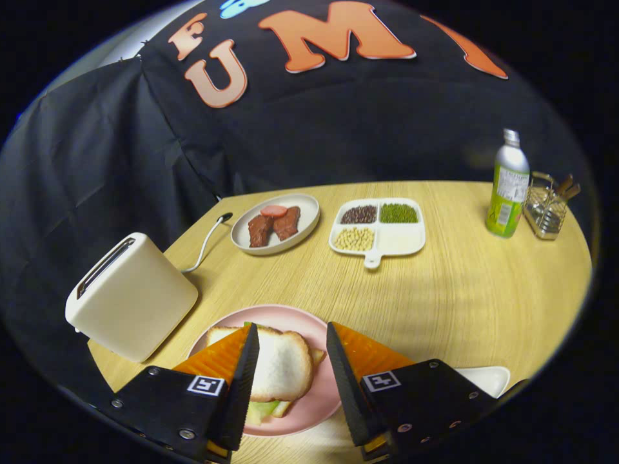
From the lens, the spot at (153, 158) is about 782 mm away.
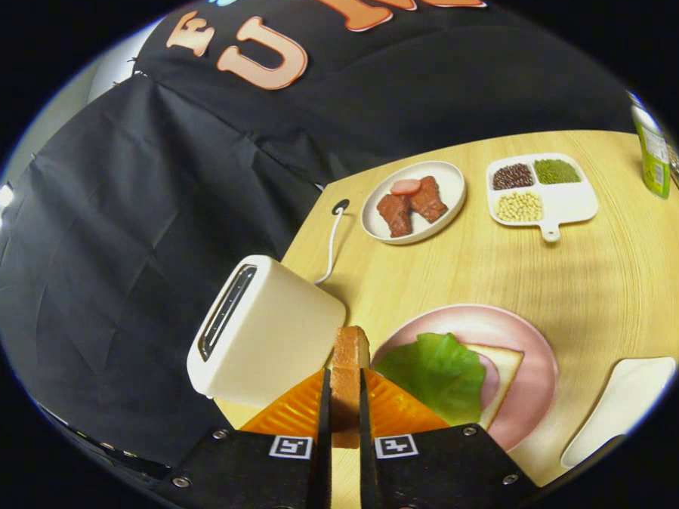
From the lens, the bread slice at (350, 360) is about 125 mm away.
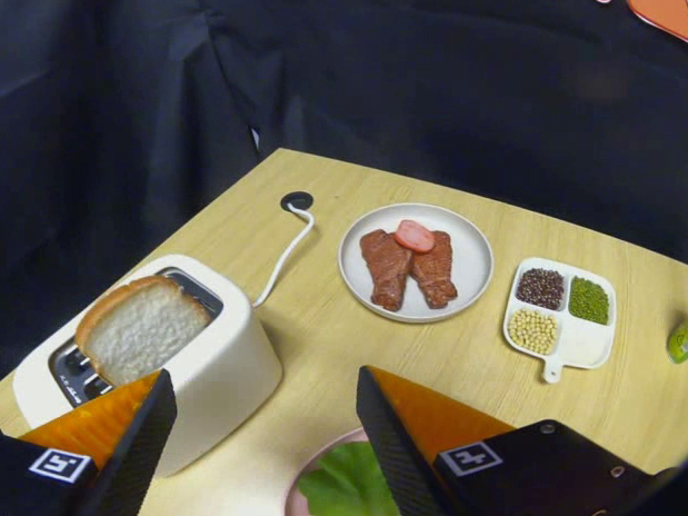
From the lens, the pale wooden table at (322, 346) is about 401 mm away.
